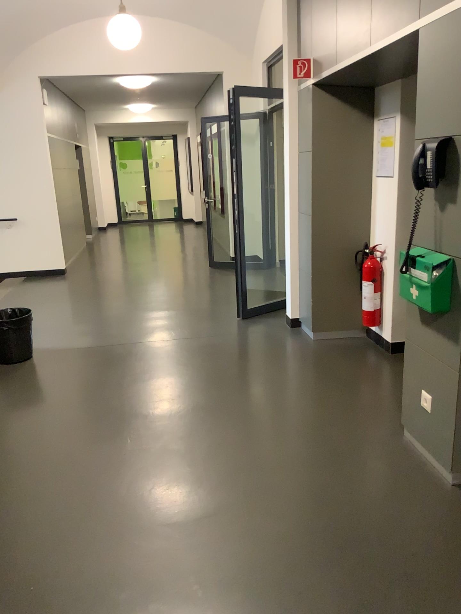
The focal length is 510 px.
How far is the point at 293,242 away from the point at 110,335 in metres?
1.89

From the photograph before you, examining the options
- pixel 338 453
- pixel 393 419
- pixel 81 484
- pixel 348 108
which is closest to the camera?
pixel 81 484

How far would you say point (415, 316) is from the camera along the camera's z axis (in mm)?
2484

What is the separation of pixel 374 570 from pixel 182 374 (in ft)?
7.08

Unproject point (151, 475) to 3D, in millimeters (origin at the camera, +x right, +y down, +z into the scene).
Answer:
(-397, 888, 2594)

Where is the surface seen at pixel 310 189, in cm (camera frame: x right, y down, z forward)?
(65, -90, 415)

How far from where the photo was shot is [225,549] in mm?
2080

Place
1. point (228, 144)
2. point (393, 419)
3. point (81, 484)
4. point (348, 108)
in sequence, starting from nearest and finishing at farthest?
point (81, 484) → point (393, 419) → point (348, 108) → point (228, 144)

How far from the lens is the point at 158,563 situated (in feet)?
6.63

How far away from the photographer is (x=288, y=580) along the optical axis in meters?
1.91

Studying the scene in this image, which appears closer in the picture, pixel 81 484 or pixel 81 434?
pixel 81 484

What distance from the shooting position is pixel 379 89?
3830mm

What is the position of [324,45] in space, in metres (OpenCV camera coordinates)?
(0.66, -1.77, 3.54)

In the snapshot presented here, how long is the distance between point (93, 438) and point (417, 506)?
5.82ft

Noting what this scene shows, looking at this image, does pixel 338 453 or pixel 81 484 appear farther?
pixel 338 453

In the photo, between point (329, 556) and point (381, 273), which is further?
point (381, 273)

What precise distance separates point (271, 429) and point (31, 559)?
4.70 ft

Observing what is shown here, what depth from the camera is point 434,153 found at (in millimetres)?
2197

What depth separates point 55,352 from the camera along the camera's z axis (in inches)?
173

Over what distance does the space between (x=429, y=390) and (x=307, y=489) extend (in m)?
0.76

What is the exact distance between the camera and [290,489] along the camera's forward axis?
8.01 feet

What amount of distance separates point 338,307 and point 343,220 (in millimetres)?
741

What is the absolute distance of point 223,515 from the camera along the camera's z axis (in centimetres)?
228
